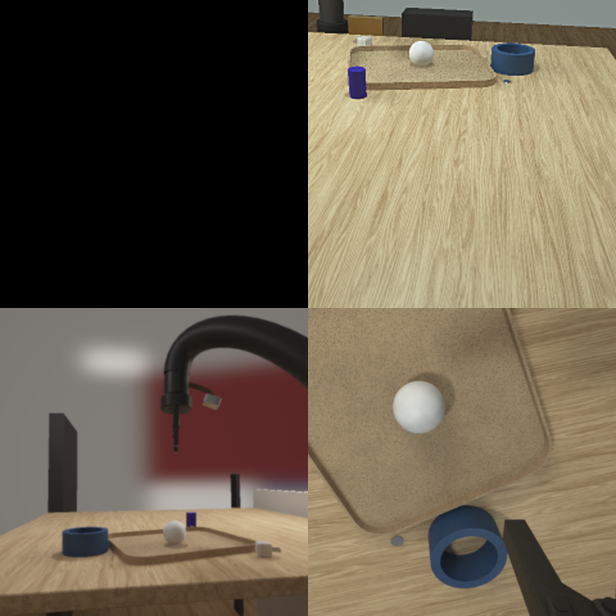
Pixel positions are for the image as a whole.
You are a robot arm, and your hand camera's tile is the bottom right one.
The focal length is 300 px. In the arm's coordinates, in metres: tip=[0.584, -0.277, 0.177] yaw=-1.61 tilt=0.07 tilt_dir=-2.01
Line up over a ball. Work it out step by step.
Ball: at (419, 407)
Spot straight below the gripper: (405, 408)
Offset right in the picture ≈ 0.013 m
Offset up in the picture ≈ 0.002 m
Picture right, in the arm's axes = (cos(yaw), sin(yaw)) = (cos(-1.61), sin(-1.61)) = (-0.039, -0.999)
Picture up, in the arm's axes = (-sin(yaw), cos(yaw)) = (0.999, -0.039)
Move = offset right × picture right + offset up × picture up = 0.013 × (-0.039, -0.999) + 0.002 × (0.999, -0.039) = (0.001, -0.013) m
New position = tip + move = (0.584, -0.277) + (0.001, -0.013) = (0.585, -0.290) m
Length of the move = √(0.001² + (-0.013)²) = 0.013 m
Lined up before the move (within 0.02 m)? 0.013 < 0.02, so yes
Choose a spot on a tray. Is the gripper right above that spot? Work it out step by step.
Tray: at (382, 342)
Spot straight below the gripper: (405, 408)
Offset right in the picture ≈ -0.024 m
Offset up in the picture ≈ 0.058 m
Picture right, in the arm's axes = (cos(yaw), sin(yaw)) = (cos(-1.61), sin(-1.61)) = (-0.039, -0.999)
Picture up, in the arm's axes = (-sin(yaw), cos(yaw)) = (0.999, -0.039)
Move = offset right × picture right + offset up × picture up = -0.024 × (-0.039, -0.999) + 0.058 × (0.999, -0.039) = (0.059, 0.022) m
New position = tip + move = (0.584, -0.277) + (0.059, 0.022) = (0.643, -0.255) m
Length of the move = √(0.059² + 0.022²) = 0.063 m
Lined up (within 0.02 m)? 0.063 ≥ 0.02, so no
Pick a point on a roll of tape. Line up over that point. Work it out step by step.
Roll of tape: at (471, 563)
Spot straight below the gripper: (405, 408)
Offset right in the picture ≈ 0.089 m
Offset up in the picture ≈ -0.245 m
Picture right, in the arm's axes = (cos(yaw), sin(yaw)) = (cos(-1.61), sin(-1.61)) = (-0.039, -0.999)
Picture up, in the arm's axes = (-sin(yaw), cos(yaw)) = (0.999, -0.039)
Move = offset right × picture right + offset up × picture up = 0.089 × (-0.039, -0.999) + (-0.245) × (0.999, -0.039) = (-0.248, -0.079) m
New position = tip + move = (0.584, -0.277) + (-0.248, -0.079) = (0.336, -0.356) m
Length of the move = √((-0.248)² + (-0.079)²) = 0.260 m
Lined up before the move (within 0.02 m)? 0.260 ≥ 0.02, so no
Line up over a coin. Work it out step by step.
Coin: at (397, 541)
Spot straight below the gripper: (405, 408)
Offset right in the picture ≈ -0.017 m
Offset up in the picture ≈ -0.214 m
Picture right, in the arm's axes = (cos(yaw), sin(yaw)) = (cos(-1.61), sin(-1.61)) = (-0.039, -0.999)
Picture up, in the arm's axes = (-sin(yaw), cos(yaw)) = (0.999, -0.039)
Move = offset right × picture right + offset up × picture up = -0.017 × (-0.039, -0.999) + (-0.214) × (0.999, -0.039) = (-0.213, 0.025) m
New position = tip + move = (0.584, -0.277) + (-0.213, 0.025) = (0.371, -0.252) m
Length of the move = √((-0.213)² + 0.025²) = 0.214 m
Lined up before the move (within 0.02 m)? 0.214 ≥ 0.02, so no
